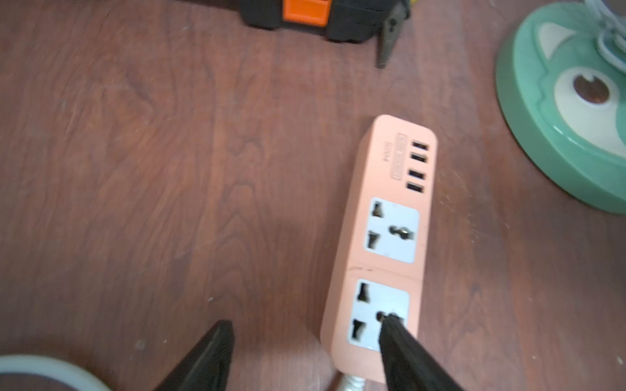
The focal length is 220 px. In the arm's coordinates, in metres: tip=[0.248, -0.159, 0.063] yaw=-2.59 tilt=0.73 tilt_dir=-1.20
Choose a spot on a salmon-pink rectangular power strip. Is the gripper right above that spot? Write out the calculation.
Salmon-pink rectangular power strip: pixel (377, 281)
Where the gripper would land: (296, 299)
Error right in the image ≈ 0.046 m
Error up in the image ≈ 0.013 m
Image right, in the arm's axes = (cos(yaw), sin(yaw)) = (cos(-2.59), sin(-2.59)) = (-0.852, -0.524)
Image up, in the arm's axes = (-sin(yaw), cos(yaw)) = (0.524, -0.852)
Move = error right * image right + error up * image up = 0.046 * (-0.852, -0.524) + 0.013 * (0.524, -0.852) = (-0.032, -0.035) m
New position = tip + move = (0.248, -0.159) + (-0.032, -0.035) = (0.216, -0.194) m
Distance to move = sqrt((-0.032)^2 + (-0.035)^2) = 0.047 m
Lined up (within 0.02 m)? 0.047 >= 0.02, so no
